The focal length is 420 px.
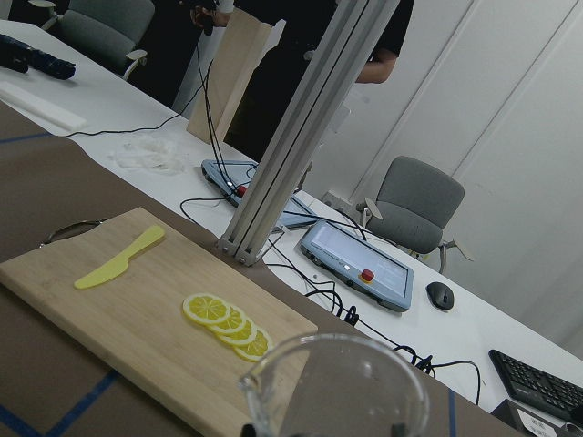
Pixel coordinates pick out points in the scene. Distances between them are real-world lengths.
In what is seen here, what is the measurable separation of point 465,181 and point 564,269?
2.465 ft

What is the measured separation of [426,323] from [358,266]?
0.701 ft

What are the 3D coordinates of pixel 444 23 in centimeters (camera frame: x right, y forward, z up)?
(77.8, 216.3, 99.8)

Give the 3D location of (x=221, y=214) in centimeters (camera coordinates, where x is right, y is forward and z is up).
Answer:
(-16.7, 99.2, 0.6)

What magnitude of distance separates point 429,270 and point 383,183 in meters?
0.857

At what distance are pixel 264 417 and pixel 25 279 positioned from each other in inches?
14.71

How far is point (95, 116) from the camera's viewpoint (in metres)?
1.120

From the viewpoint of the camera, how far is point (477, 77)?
7.211ft

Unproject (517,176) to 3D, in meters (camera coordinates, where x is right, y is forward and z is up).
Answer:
(1.231, 2.300, 0.224)

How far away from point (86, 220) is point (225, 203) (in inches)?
18.76

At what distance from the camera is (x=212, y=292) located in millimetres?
562

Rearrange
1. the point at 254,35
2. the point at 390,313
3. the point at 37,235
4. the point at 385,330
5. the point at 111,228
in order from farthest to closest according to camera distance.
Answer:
the point at 254,35
the point at 390,313
the point at 385,330
the point at 111,228
the point at 37,235

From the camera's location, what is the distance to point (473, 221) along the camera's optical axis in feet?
8.043

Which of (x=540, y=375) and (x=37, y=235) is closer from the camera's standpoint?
(x=37, y=235)

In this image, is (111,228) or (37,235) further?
(111,228)

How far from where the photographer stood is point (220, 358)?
0.477m

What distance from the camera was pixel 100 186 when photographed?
0.677 meters

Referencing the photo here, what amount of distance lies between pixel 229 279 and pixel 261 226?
95mm

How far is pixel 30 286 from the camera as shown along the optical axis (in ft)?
1.435

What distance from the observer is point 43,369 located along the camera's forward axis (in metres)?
0.391

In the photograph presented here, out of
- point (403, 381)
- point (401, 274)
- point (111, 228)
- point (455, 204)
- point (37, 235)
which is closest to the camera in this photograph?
point (403, 381)

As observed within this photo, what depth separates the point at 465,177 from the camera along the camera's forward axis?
2380mm

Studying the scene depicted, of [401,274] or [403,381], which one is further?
[401,274]
